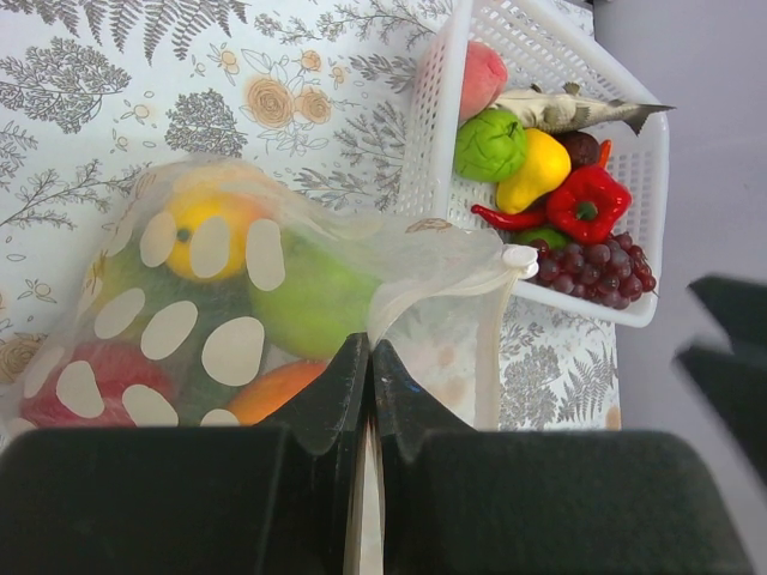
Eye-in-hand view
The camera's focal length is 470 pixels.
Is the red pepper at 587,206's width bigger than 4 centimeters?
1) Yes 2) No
1
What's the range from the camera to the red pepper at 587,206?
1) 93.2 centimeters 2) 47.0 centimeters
2
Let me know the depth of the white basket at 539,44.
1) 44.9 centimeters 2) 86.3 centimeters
1
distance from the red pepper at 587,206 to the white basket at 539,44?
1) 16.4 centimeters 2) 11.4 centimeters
1
